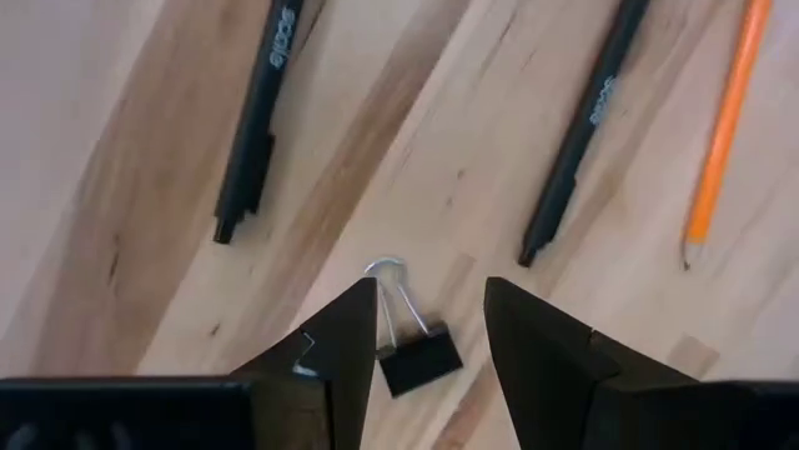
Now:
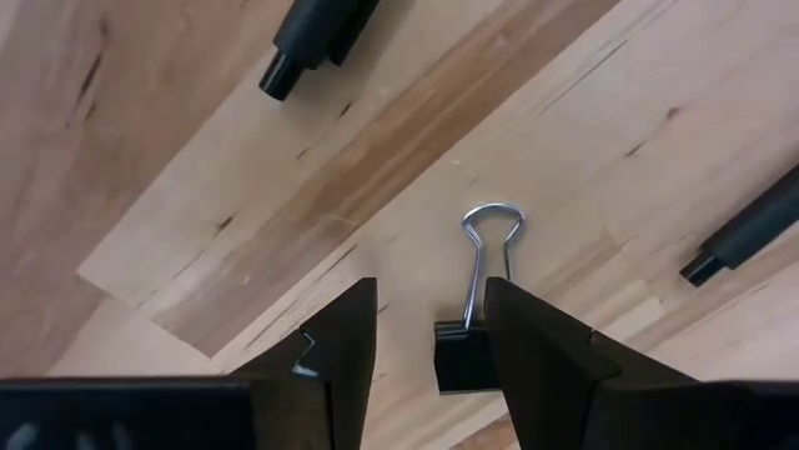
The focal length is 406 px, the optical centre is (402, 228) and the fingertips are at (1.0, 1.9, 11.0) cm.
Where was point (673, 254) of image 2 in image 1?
[509, 251]
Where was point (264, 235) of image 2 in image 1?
[242, 330]
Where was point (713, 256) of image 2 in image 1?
[529, 245]
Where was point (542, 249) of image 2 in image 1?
[424, 278]
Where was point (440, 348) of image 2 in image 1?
[382, 367]
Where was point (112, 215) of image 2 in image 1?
[143, 347]
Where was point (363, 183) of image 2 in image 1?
[294, 275]
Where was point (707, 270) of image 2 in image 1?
[530, 255]
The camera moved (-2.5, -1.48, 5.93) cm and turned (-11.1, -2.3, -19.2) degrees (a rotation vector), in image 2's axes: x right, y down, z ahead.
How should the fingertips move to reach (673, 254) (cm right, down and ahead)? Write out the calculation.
In image 1: (509, 251)
Lens distortion: small
With the camera's turn undone = (509, 251) rotated by (11.1, 2.3, 19.2) degrees = (526, 211)
Parallax in x = 526 - 673 = -147 px
Pixels from centre = 526 - 402 = 124 px
Depth = (focal length * move right - pixels from centre * move ahead) / parallax = (406 * (-2.5) - 124 * 5.93) / (-147) = (-1015 - 735.32) / (-147) = -1750.32 / (-147) = 11.9 cm
Right of the camera = (x - centre x) * depth / focal length = (673 - 402) * 11.9 / 406 = 7.9 cm
Down from the camera = (y - centre y) * depth / focal length = (254 - 228) * 11.9 / 406 = 0.8 cm
Offset = (right, down, depth) - fingertips = (7.9, 0.8, 11.9) - (1.0, 1.9, 11.0) = (6.9, -1.1, 0.9) cm
Would the fingertips close on that exact spot? no
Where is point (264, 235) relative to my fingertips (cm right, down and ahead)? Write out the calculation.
In image 1: (242, 330)
Lens distortion: small
With the camera's turn undone = (242, 330) rotated by (11.1, 2.3, 19.2) degrees = (252, 197)
Parallax in y = 197 - 235 = -38 px
Pixels from centre = 197 - 228 = -31 px
Depth = (focal length * move down - pixels from centre * move ahead) / parallax = (406 * (-1.48) - (-31) * 5.93) / (-38) = (-600.88 - (-183.83)) / (-38) = -417.05 / (-38) = 11.0 cm
Right of the camera = (x - centre x) * depth / focal length = (264 - 402) * 11.0 / 406 = -3.7 cm
Down from the camera = (y - centre y) * depth / focal length = (235 - 228) * 11.0 / 406 = 0.2 cm
Offset = (right, down, depth) - fingertips = (-3.7, 0.2, 11.0) - (1.0, 1.9, 11.0) = (-4.7, -1.7, 0.0) cm
Would the fingertips close on that exact spot? maybe
